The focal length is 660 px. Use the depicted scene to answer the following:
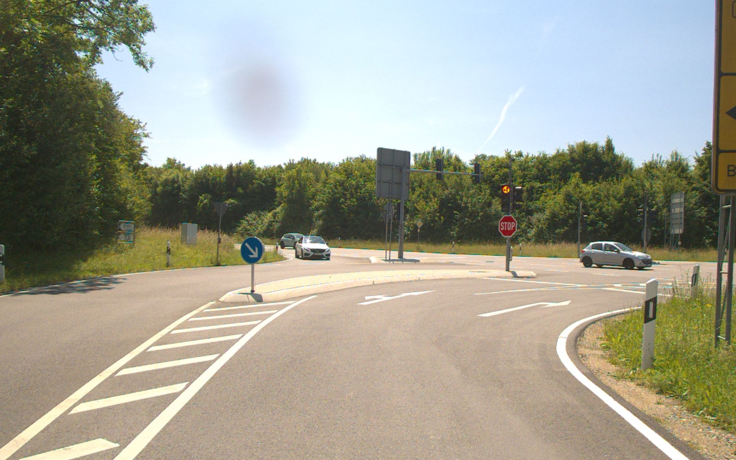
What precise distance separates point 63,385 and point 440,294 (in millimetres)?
11476

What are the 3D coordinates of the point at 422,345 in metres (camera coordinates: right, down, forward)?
(0.73, 1.49, 8.89)

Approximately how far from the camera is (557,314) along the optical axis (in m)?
12.8

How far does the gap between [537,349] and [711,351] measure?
205 cm

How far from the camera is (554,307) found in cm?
1406

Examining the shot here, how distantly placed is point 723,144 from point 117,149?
94.7 ft

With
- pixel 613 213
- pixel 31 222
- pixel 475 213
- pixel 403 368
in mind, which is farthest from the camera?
pixel 475 213

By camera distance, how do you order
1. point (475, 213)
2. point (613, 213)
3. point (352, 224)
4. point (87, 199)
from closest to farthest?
point (87, 199) → point (613, 213) → point (475, 213) → point (352, 224)

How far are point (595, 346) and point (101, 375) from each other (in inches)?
256

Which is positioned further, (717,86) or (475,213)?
(475,213)

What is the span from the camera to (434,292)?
57.1 ft

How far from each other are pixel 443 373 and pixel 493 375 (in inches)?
20.7

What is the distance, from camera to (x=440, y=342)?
9.07 metres

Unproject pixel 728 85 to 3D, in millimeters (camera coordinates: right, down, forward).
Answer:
(4504, -1719, 8151)

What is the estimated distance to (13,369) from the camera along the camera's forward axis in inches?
278

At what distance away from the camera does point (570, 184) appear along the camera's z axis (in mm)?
70445

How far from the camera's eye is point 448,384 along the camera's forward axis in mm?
6497

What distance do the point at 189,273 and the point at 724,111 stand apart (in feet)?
62.7

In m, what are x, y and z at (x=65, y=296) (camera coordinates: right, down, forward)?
(-6.72, 1.41, 14.73)

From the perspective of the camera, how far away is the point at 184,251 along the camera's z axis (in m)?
32.2

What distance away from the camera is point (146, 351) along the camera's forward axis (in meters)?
8.11

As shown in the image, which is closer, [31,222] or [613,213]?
[31,222]

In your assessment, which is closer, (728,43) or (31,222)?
(728,43)
